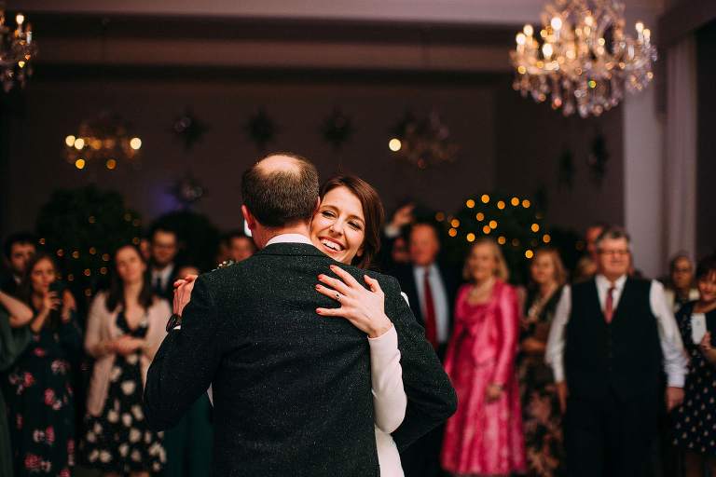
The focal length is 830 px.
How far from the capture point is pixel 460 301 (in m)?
5.76

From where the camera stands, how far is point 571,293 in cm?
520

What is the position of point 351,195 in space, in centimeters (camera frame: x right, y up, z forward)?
(-2, 14, 261)

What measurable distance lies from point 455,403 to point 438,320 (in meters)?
3.89

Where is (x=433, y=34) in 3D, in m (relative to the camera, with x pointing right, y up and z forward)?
(0.90, 2.42, 9.91)

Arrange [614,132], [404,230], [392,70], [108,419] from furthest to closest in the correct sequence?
[392,70]
[614,132]
[404,230]
[108,419]

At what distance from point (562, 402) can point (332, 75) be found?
7.61 metres

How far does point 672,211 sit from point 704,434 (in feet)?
10.2

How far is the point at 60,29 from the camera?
9.91m

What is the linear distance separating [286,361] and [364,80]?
10621 millimetres

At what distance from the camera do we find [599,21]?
659 centimetres

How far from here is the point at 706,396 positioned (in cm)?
474

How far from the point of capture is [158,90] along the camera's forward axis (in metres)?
12.5

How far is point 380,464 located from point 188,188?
1075 centimetres

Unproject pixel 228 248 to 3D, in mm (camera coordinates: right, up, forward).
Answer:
(-1092, -83, 7055)

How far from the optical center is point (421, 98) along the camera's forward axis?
42.3 feet

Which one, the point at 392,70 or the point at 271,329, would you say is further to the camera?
the point at 392,70

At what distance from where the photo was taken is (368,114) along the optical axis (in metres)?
12.9

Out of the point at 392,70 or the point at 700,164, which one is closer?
the point at 700,164

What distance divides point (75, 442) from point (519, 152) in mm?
7743

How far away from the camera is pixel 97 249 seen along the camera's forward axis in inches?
274

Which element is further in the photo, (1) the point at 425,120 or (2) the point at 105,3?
(1) the point at 425,120

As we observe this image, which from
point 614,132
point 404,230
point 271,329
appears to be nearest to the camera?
point 271,329
